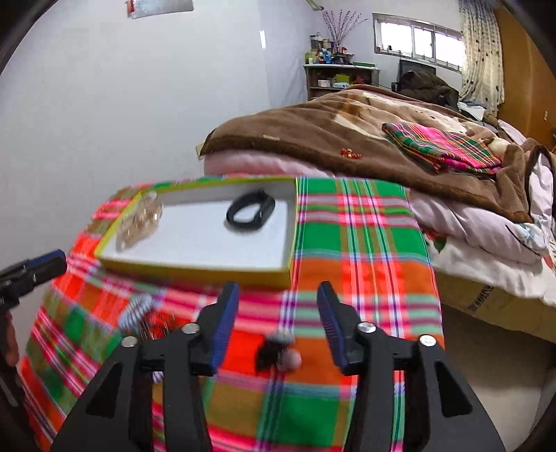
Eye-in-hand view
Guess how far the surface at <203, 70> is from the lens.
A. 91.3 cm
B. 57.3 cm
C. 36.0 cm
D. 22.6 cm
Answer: A.
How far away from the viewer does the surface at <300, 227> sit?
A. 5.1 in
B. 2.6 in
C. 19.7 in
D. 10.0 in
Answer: D.
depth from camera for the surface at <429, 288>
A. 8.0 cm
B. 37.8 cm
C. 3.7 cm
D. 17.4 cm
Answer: D.
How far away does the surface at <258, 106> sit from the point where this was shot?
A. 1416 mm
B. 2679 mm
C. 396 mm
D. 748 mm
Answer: A.
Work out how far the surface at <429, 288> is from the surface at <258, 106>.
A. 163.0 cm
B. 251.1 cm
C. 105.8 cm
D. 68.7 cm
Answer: A.
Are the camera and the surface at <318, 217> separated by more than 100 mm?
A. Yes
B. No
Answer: A.
